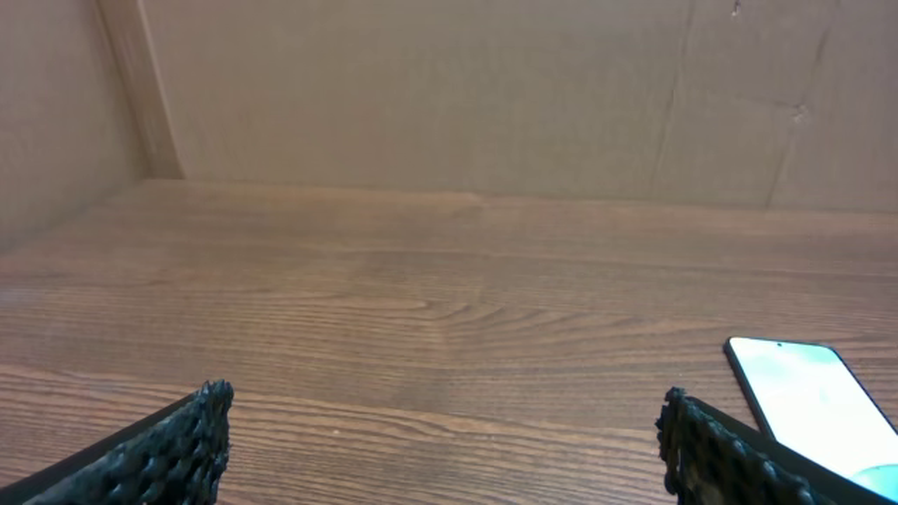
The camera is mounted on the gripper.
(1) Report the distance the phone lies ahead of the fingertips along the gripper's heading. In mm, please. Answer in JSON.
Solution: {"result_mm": 146}
